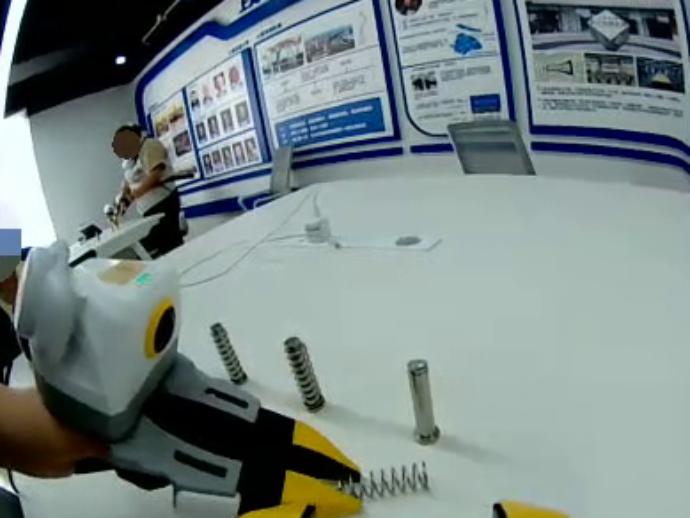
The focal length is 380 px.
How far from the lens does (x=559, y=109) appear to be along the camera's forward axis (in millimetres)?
1710

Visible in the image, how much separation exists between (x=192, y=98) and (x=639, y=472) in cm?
417.2

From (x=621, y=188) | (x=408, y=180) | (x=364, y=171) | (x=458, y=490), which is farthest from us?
(x=364, y=171)

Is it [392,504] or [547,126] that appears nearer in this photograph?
[392,504]

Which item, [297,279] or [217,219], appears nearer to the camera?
[297,279]

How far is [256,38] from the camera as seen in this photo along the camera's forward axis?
269.2cm

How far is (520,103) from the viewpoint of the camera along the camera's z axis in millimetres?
1837

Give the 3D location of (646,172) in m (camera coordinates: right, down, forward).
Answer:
(1.597, -0.575, 1.525)

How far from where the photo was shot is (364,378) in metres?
0.28

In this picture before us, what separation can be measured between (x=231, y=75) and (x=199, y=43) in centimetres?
66.2

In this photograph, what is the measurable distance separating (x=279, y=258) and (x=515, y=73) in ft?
6.16

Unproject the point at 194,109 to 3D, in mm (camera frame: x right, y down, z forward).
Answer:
(-1601, -1611, 3475)

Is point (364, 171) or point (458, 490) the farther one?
point (364, 171)

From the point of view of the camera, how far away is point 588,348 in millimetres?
246

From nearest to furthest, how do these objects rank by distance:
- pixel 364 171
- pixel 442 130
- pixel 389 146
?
pixel 442 130
pixel 389 146
pixel 364 171

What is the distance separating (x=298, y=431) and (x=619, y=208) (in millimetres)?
706

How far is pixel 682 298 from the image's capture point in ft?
0.89

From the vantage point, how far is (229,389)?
0.654 feet

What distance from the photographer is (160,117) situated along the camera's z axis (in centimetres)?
390.2

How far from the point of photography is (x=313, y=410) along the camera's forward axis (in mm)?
258

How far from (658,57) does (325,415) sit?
2.24m

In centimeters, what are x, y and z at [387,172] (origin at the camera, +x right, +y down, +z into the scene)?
(28.1, -60.8, 255.9)

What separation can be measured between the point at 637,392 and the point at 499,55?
214.4 cm
